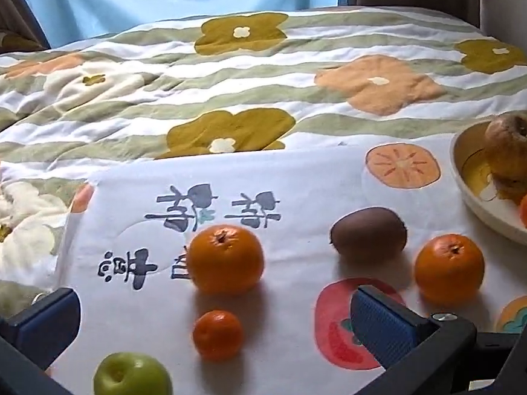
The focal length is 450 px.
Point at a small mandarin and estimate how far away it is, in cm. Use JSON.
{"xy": [217, 335], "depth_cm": 30.3}
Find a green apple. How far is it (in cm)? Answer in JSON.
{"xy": [131, 383], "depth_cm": 26.0}
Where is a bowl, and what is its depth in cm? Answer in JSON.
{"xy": [474, 205], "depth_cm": 36.2}
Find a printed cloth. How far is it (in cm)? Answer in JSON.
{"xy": [282, 383], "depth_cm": 29.4}
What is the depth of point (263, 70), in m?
1.084
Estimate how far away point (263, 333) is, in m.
0.329
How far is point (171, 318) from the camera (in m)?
0.351
